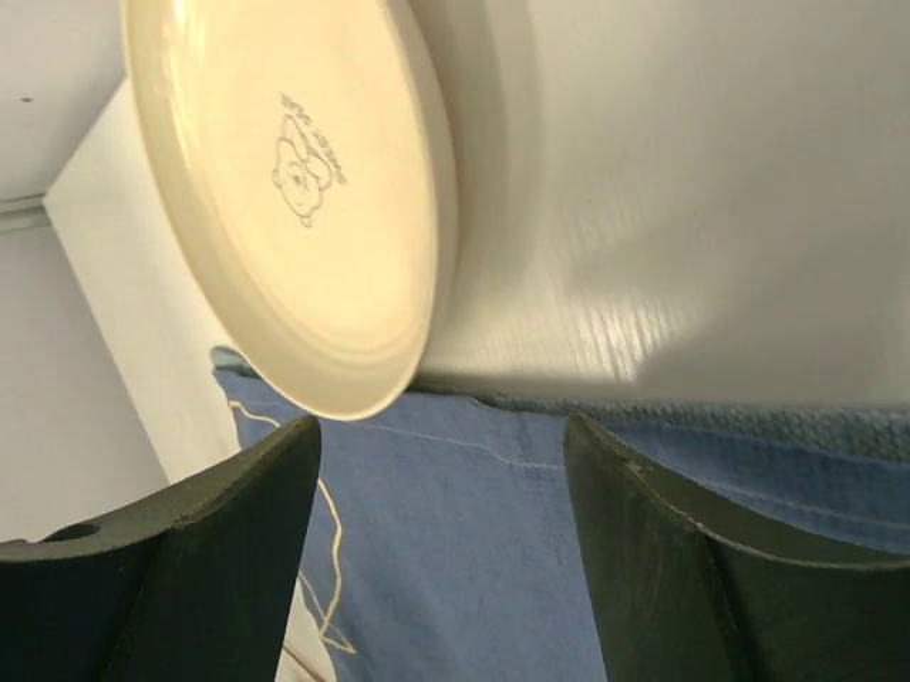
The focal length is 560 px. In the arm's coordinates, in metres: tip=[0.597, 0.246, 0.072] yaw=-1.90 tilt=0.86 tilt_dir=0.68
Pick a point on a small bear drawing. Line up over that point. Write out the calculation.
Small bear drawing: pixel (302, 174)
Going straight down, the gripper lands at: (525, 373)
Offset right in the picture ≈ -0.109 m
Offset up in the picture ≈ 0.047 m
Picture right, in the arm's axes = (cos(yaw), sin(yaw)) = (cos(-1.90), sin(-1.90)) = (-0.323, -0.946)
Picture up, in the arm's axes = (-sin(yaw), cos(yaw)) = (0.946, -0.323)
Move = offset right * picture right + offset up * picture up = -0.109 * (-0.323, -0.946) + 0.047 * (0.946, -0.323) = (0.080, 0.088) m
Target = tip + move = (0.597, 0.246) + (0.080, 0.088) = (0.677, 0.334) m
Distance to move = sqrt(0.080^2 + 0.088^2) = 0.119 m
Lined up before the move (within 0.02 m)? 0.119 >= 0.02, so no
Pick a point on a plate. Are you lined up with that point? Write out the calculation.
Plate: pixel (295, 127)
Going straight down, the gripper lands at: (525, 373)
Offset right in the picture ≈ -0.109 m
Offset up in the picture ≈ 0.064 m
Picture right, in the arm's axes = (cos(yaw), sin(yaw)) = (cos(-1.90), sin(-1.90)) = (-0.323, -0.946)
Picture up, in the arm's axes = (-sin(yaw), cos(yaw)) = (0.946, -0.323)
Move = offset right * picture right + offset up * picture up = -0.109 * (-0.323, -0.946) + 0.064 * (0.946, -0.323) = (0.096, 0.082) m
Target = tip + move = (0.597, 0.246) + (0.096, 0.082) = (0.693, 0.328) m
Distance to move = sqrt(0.096^2 + 0.082^2) = 0.126 m
Lined up (within 0.02 m)? 0.126 >= 0.02, so no
